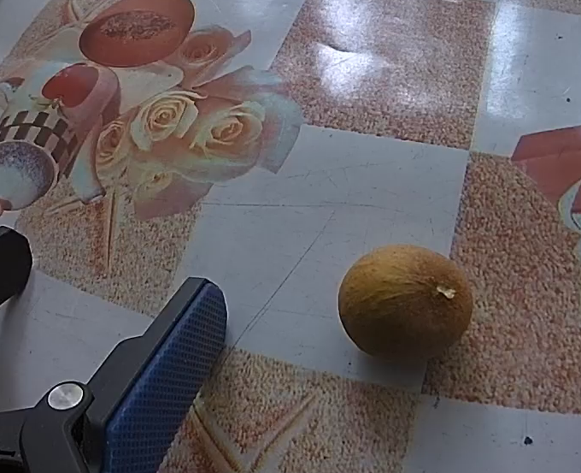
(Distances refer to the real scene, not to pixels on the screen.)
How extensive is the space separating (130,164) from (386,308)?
9.3 cm

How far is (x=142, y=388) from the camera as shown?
0.283 feet

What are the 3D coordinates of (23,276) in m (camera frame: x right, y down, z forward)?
(-0.081, 0.015, 0.143)

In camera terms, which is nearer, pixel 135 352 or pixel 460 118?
pixel 135 352

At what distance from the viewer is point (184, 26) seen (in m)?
0.18

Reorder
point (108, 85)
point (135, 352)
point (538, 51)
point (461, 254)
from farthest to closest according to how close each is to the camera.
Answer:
1. point (108, 85)
2. point (538, 51)
3. point (461, 254)
4. point (135, 352)

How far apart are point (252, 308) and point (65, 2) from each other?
172 mm

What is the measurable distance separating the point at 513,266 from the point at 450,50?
72 mm

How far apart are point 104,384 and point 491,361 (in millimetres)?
79

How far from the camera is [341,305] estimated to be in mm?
107

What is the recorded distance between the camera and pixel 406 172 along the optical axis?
132mm

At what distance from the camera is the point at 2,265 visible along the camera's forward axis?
134mm

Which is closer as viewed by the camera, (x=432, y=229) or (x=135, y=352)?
(x=135, y=352)

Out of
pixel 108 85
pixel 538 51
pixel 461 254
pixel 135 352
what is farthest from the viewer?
pixel 108 85

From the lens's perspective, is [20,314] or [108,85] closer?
[20,314]

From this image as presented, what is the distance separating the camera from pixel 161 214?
144mm

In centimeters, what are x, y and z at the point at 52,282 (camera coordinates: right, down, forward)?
(-7.0, 1.6, 14.3)

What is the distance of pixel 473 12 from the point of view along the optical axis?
0.500ft

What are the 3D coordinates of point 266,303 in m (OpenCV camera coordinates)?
(-0.006, 0.016, 0.126)

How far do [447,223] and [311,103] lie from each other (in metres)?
0.05

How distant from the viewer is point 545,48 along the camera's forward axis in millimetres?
140

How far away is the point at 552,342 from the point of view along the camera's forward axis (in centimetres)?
10.5

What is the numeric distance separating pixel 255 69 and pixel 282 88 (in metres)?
0.01
